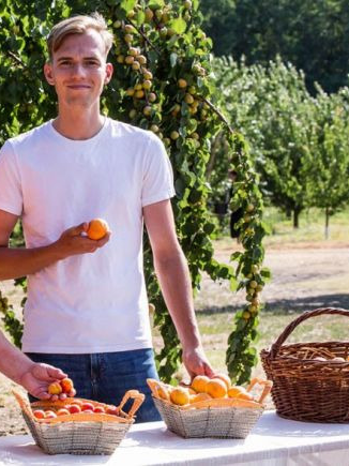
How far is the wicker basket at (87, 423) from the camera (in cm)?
274.0
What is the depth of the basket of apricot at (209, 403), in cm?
295.5
